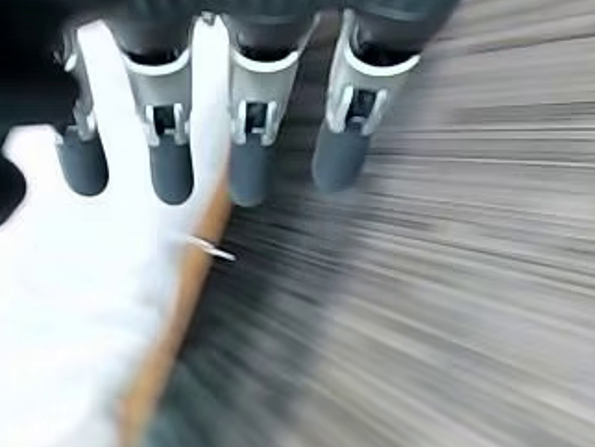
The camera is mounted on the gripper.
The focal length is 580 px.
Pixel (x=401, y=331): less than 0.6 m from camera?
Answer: no
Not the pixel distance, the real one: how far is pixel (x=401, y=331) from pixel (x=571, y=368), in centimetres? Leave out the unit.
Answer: 22.7
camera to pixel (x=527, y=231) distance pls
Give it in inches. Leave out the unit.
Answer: 29.6
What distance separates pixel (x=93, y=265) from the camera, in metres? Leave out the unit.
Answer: 0.755
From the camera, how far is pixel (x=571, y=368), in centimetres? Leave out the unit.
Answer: 65.6
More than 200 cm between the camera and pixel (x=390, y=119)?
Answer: no
